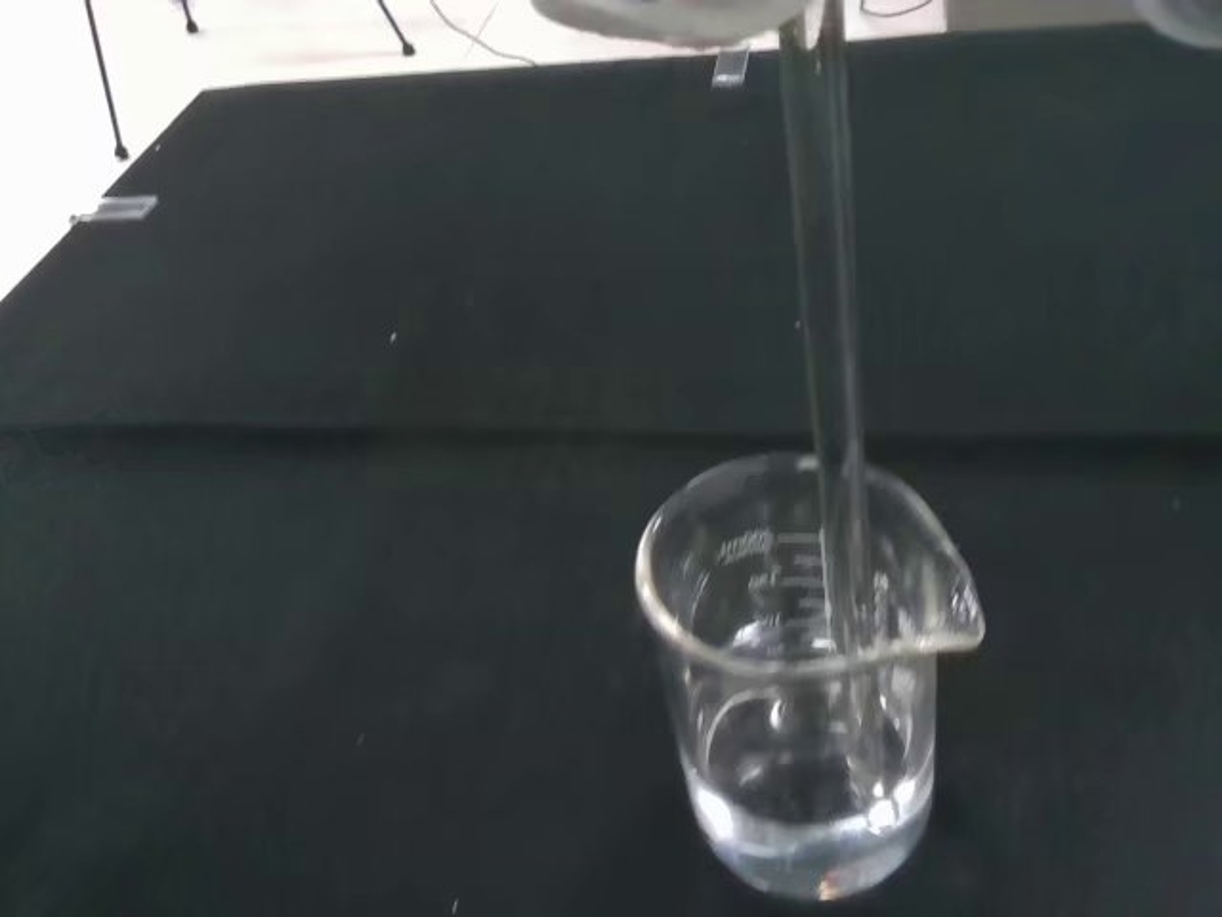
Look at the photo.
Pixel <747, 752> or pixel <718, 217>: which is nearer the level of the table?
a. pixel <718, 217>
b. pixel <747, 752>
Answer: a.
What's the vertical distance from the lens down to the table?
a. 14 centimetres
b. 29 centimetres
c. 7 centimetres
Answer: b.
